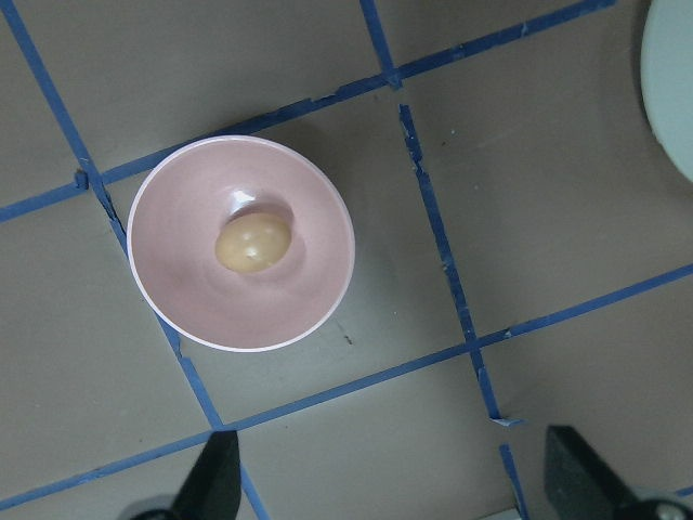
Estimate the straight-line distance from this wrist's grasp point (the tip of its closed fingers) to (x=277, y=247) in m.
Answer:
0.222

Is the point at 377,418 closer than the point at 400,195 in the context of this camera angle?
No

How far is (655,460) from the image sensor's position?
501 millimetres

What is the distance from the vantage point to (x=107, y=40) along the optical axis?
0.349 m

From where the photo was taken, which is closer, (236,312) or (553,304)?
(236,312)

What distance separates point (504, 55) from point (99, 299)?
369mm

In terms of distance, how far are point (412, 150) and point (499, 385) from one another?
230 millimetres

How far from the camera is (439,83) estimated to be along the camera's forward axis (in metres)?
0.377

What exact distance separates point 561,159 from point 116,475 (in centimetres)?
47.3

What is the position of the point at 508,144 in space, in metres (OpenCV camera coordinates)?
(0.124, -0.090, 0.395)

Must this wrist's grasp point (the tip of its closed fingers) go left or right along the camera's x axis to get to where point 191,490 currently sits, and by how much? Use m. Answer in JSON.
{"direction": "left", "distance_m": 0.049}

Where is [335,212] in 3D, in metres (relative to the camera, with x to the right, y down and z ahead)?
(-0.012, -0.033, 0.358)

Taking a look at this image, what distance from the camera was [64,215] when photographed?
1.250 feet

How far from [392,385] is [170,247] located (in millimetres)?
224

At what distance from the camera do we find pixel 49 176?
1.220ft

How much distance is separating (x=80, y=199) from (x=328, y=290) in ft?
0.658

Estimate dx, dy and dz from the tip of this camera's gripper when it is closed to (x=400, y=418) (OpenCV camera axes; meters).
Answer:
(0.033, 0.088, 0.299)

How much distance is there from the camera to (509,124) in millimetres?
390

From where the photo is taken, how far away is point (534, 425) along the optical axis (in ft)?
1.558

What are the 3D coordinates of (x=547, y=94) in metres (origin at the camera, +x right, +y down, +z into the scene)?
(0.151, -0.127, 0.386)

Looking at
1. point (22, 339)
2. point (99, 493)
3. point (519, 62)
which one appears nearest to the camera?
point (519, 62)

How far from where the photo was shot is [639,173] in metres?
0.411

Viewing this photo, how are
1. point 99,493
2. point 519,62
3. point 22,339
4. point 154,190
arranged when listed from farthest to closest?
1. point 99,493
2. point 22,339
3. point 519,62
4. point 154,190

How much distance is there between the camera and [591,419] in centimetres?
47.9

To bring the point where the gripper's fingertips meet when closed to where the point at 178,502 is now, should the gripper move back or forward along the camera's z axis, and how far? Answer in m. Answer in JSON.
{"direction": "back", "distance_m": 0.048}

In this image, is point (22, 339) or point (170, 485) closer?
point (22, 339)
